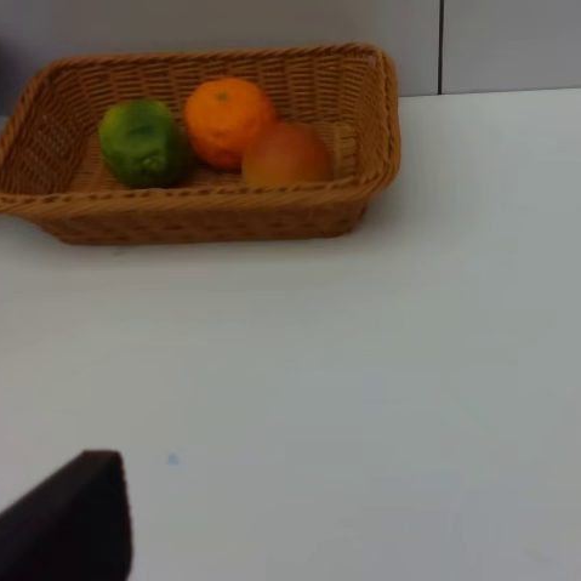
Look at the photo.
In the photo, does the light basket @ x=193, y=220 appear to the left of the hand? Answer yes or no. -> yes
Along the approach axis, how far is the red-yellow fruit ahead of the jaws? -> ~420 millimetres
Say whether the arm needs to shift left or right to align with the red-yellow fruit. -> left
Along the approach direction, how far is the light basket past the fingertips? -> ~398 millimetres
